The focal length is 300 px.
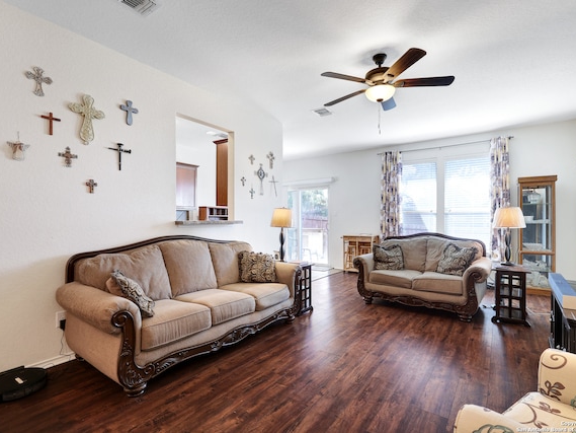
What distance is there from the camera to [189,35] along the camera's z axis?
8.46 feet

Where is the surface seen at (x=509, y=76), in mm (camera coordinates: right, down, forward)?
(2441, -1540, 3354)

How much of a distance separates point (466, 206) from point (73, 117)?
6.13 meters

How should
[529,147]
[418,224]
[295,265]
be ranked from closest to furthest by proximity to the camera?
[295,265] < [529,147] < [418,224]

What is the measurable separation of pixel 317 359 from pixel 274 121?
3614mm

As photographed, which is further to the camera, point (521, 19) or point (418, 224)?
point (418, 224)

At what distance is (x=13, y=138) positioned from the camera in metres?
2.24

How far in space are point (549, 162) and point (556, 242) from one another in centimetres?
131

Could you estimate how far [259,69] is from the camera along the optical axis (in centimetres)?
317

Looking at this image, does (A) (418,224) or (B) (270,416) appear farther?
(A) (418,224)

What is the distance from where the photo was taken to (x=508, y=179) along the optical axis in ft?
17.1

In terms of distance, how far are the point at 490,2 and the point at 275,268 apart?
3.03 meters

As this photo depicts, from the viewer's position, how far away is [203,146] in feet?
21.6

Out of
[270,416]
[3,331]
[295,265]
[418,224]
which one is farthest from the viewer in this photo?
[418,224]

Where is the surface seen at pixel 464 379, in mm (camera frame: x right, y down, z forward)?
(1329, 1232, 2289)

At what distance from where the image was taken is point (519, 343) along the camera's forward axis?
9.79ft

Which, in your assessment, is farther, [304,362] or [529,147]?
[529,147]

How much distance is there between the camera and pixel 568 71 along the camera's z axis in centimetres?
324

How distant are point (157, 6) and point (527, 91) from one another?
13.9 feet

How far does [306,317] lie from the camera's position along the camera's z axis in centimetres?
372

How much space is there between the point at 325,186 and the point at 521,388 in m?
5.69

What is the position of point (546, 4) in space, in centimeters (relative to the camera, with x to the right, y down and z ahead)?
(188, -154, 223)

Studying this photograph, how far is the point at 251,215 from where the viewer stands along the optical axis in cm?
442
